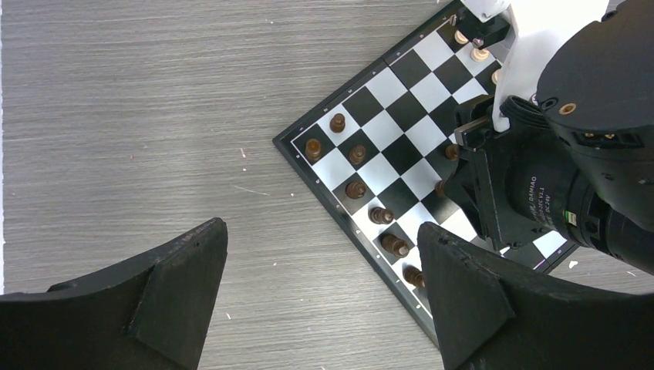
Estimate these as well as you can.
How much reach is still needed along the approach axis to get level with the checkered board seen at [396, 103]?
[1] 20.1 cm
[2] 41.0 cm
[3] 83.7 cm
1
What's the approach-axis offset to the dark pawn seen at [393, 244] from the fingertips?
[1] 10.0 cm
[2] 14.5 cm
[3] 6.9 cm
3
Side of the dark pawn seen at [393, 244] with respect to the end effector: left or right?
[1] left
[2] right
2
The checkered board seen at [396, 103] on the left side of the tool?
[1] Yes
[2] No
2
